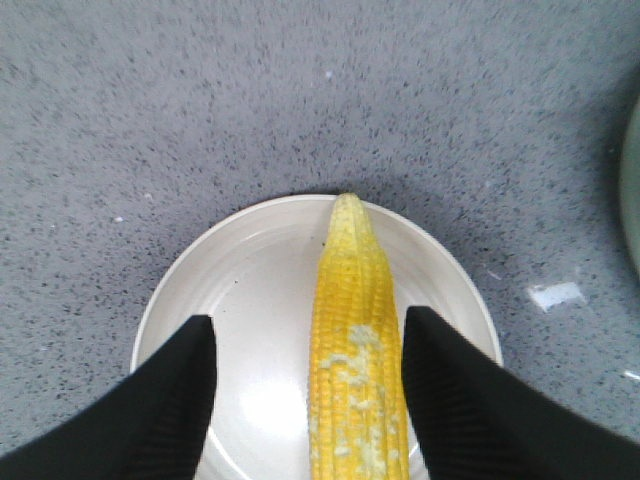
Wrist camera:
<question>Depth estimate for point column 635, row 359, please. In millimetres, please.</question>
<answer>approximately 286 millimetres</answer>
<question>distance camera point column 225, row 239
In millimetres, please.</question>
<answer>approximately 278 millimetres</answer>
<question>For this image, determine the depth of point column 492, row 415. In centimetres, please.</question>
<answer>approximately 7.4 centimetres</answer>
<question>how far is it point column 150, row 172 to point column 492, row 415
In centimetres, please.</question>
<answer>approximately 27.2 centimetres</answer>
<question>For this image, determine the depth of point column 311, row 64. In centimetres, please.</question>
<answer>approximately 31.5 centimetres</answer>
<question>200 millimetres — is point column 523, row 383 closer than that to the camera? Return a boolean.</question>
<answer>true</answer>
